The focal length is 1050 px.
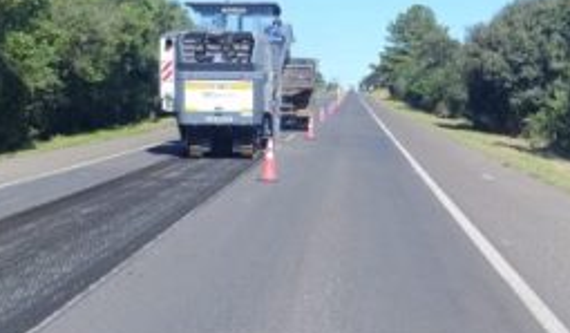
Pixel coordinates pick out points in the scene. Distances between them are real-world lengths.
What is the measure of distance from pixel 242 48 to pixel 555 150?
16.4m

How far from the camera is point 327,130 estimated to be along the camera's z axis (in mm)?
45776

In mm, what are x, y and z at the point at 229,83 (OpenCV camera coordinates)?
(-1438, -2133, 27028)

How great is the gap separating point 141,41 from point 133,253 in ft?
141

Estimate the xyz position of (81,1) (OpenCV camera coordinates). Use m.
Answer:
(-8.74, -7.11, 45.09)

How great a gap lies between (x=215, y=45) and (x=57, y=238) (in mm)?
15480

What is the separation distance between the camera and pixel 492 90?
184 ft

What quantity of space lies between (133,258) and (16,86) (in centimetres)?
2804

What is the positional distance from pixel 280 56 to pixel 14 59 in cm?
951

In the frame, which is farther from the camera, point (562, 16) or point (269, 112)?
point (562, 16)

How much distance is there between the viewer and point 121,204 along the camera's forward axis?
16.2m

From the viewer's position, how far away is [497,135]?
55.1 metres

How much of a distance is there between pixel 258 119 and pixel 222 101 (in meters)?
1.05

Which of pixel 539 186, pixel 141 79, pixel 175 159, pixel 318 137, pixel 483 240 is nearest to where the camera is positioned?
pixel 483 240

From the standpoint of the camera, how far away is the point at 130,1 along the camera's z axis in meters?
59.6

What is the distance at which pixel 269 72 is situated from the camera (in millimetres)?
29431

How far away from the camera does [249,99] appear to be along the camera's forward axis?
27.1 m

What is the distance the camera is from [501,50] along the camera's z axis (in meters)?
52.2

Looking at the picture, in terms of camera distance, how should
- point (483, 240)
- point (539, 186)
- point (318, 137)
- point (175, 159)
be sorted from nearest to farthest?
point (483, 240)
point (539, 186)
point (175, 159)
point (318, 137)

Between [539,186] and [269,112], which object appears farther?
[269,112]

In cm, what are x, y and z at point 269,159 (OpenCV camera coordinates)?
(-32, -14, 2166)

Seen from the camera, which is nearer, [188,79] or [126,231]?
[126,231]

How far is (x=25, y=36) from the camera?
3701cm
